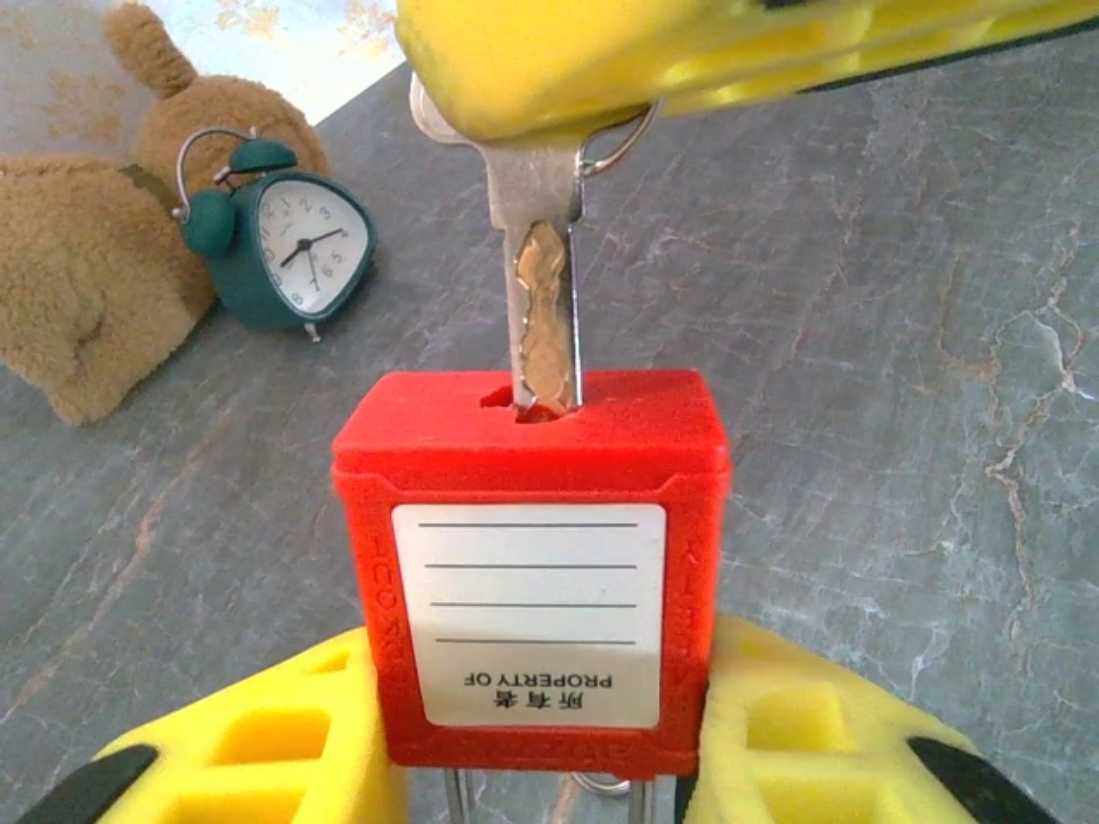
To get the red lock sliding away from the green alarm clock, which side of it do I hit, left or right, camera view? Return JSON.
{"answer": "left"}
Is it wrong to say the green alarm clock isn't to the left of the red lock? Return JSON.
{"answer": "yes"}
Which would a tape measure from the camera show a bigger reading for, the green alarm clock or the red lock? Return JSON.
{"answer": "the green alarm clock"}
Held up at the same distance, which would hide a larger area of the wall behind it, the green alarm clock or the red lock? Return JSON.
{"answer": "the green alarm clock"}
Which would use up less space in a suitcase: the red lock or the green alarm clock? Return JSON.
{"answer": "the red lock"}
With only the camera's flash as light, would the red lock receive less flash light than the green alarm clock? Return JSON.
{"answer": "no"}
